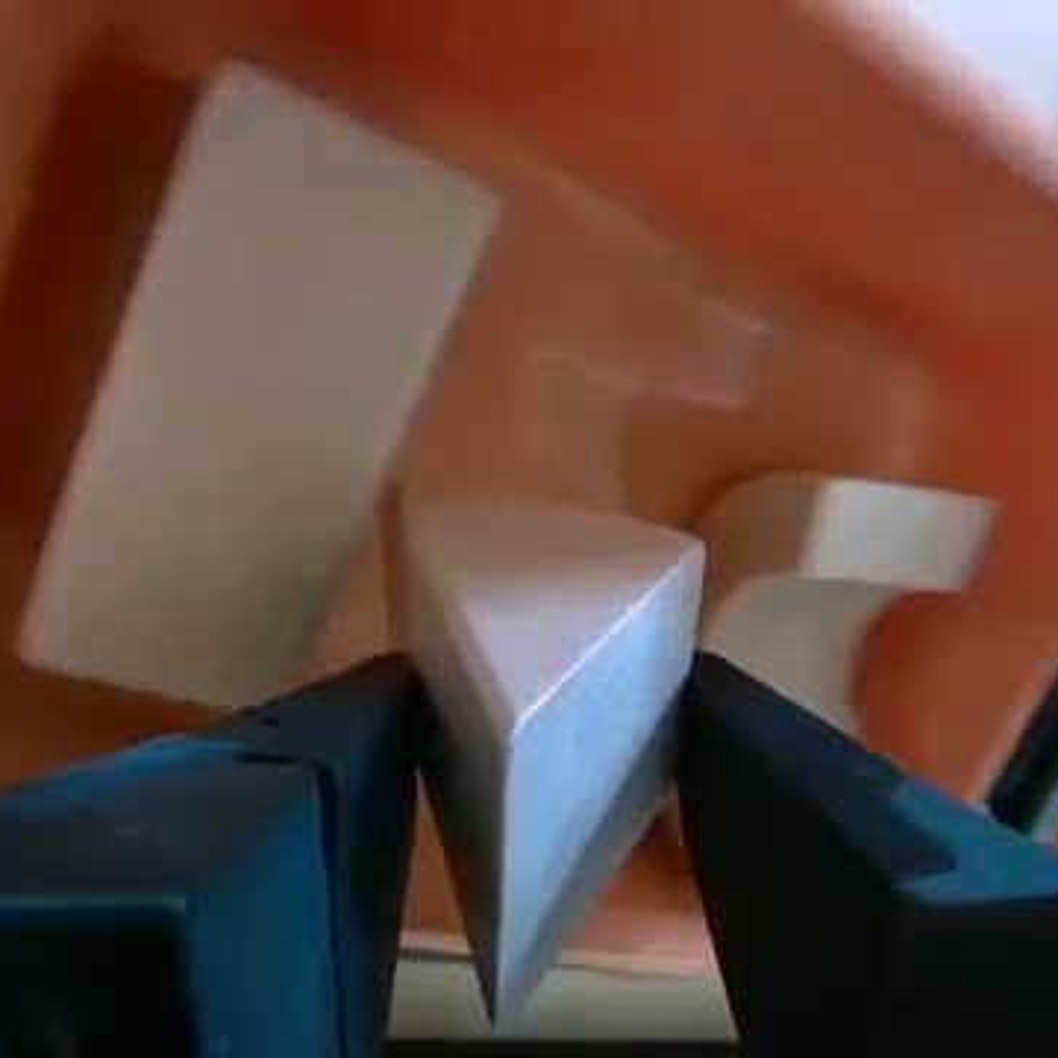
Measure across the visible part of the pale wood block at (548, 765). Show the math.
Real size ~ 4.5 cm
Endpoints: (548, 504), (548, 965)
Size in the image = 965 - 504 = 461 px
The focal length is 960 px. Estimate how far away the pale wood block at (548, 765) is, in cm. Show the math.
Distance from the camera = focal length * real size / size in the image = 960 * 4.5 / 461 = 9.4 cm
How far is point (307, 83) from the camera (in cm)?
11.2
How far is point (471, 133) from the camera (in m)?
0.120
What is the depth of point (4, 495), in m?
0.120
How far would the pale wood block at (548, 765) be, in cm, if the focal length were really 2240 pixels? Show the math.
Distance from the camera = focal length * real size / size in the image = 2240 * 4.5 / 461 = 21.9 cm
